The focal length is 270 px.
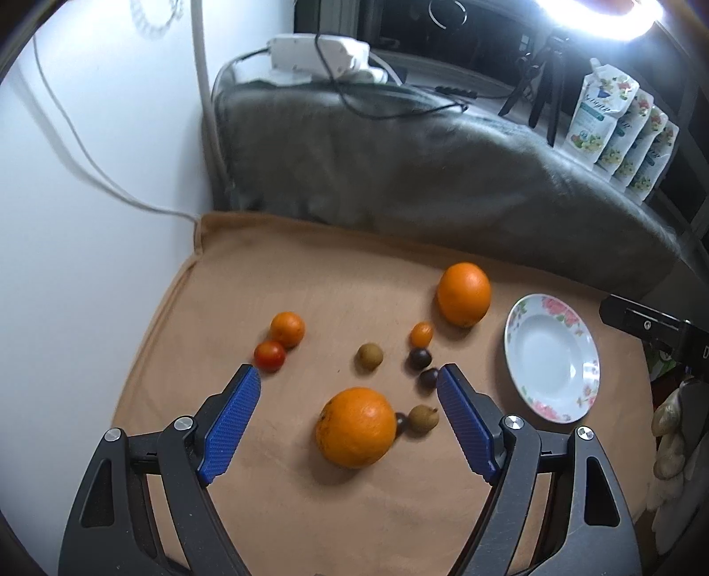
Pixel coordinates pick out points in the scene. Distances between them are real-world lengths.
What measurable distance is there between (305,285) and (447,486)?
0.28m

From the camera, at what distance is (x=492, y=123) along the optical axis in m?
0.24

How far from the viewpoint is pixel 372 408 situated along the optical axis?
206 millimetres

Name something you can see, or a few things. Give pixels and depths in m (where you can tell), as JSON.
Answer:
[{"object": "red tomato", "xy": [269, 356], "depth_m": 0.262}, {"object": "grey rolled blanket", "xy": [421, 177], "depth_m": 0.285}, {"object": "white power strip", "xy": [298, 55]}, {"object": "white floral plate", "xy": [552, 357], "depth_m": 0.290}, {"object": "tripod", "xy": [541, 89]}, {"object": "white wall", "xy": [89, 222]}]

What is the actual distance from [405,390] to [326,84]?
360mm

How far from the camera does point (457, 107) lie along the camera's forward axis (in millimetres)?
244

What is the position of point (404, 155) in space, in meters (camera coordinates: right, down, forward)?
(0.060, -0.152, 0.265)

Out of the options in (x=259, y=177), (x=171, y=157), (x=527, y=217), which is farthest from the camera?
(x=259, y=177)

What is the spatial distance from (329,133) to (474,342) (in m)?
0.30

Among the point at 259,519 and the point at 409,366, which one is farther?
the point at 409,366

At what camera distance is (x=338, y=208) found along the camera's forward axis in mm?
351

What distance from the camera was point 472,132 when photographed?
9.49 inches

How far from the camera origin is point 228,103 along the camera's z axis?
10.01 inches

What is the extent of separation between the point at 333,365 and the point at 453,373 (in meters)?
0.19

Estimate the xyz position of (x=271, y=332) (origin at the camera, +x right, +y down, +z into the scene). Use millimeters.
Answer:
(-82, 40, 281)

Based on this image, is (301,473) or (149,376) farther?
(149,376)

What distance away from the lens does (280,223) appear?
36.7cm

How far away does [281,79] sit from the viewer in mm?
265
